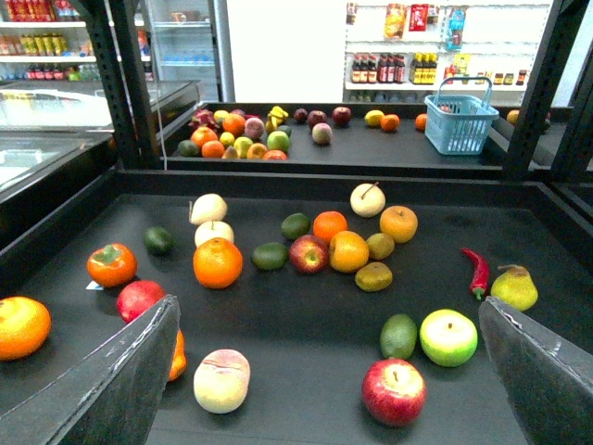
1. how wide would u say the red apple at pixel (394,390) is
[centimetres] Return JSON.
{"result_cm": 8.0}
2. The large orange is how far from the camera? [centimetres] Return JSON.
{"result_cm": 69.4}
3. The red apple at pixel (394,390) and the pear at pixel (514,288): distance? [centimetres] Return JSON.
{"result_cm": 34.4}
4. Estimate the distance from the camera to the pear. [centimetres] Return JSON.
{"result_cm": 66.6}
